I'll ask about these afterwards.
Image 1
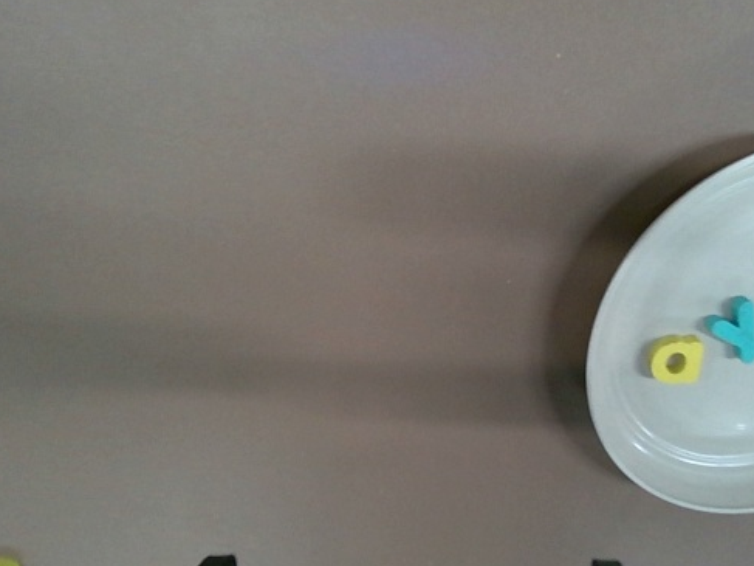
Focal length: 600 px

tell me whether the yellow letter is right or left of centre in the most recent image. Right.
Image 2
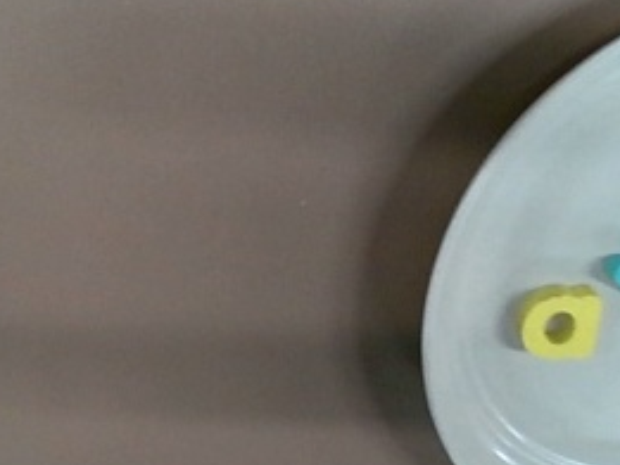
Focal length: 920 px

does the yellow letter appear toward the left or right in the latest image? Right.
